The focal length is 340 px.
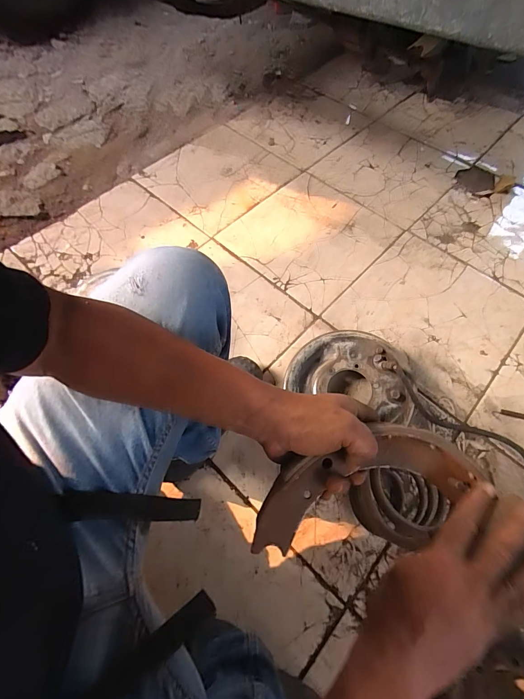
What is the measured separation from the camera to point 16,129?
1228 mm

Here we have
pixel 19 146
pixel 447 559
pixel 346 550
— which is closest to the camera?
pixel 447 559

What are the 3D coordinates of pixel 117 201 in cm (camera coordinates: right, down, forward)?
(-42.7, -46.0, 107.4)

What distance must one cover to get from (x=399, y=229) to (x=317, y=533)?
0.809m

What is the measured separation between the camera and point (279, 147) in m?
1.165

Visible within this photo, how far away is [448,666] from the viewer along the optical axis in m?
0.246

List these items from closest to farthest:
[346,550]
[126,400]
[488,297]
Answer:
[126,400] < [346,550] < [488,297]

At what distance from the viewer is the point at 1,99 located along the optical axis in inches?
51.30

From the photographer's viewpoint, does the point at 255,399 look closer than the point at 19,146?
Yes

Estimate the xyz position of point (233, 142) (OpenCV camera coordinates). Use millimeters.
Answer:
(-91, -739, 1172)

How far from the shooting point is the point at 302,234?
968 millimetres

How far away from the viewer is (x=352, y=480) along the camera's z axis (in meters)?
0.308

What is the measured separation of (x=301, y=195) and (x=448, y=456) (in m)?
0.948

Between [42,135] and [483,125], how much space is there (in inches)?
60.37

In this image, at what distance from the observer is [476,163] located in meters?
1.013

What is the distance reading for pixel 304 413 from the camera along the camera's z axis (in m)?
0.285

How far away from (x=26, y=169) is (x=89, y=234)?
1.214 ft

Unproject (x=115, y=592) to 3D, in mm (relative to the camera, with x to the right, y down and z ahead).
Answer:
(-131, 223, 359)

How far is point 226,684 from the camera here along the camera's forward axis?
0.469 m

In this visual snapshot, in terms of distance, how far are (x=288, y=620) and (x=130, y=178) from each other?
1.209 metres

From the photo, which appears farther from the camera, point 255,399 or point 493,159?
point 493,159

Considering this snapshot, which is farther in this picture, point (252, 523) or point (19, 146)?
point (19, 146)

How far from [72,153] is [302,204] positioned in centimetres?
79.6
